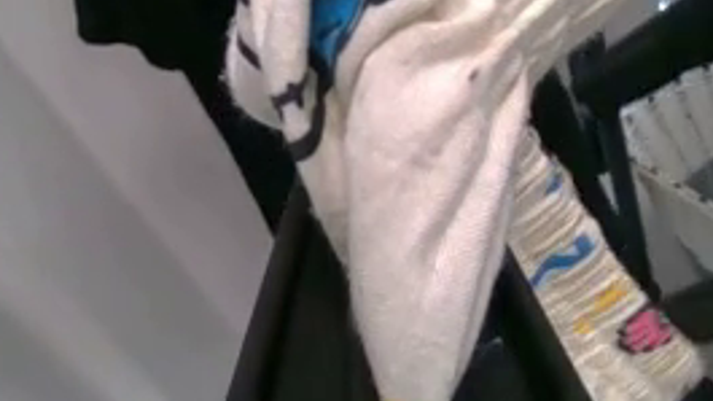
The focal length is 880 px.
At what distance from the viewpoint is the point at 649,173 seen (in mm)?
988

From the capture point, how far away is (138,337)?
4.267ft

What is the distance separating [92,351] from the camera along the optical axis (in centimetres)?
126.5

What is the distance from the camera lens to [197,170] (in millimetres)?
1226

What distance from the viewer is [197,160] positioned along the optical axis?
3.990 feet

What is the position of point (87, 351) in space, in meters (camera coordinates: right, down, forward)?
(-0.391, 0.219, 1.260)

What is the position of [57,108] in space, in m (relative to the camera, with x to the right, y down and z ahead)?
(-0.370, -0.114, 1.067)

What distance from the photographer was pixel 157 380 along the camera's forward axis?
53.62 inches

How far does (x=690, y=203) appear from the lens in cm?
93.6

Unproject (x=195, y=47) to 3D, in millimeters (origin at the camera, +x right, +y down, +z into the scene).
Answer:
(-129, -123, 695)

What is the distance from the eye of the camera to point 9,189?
3.533 feet

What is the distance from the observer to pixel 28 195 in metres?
1.095
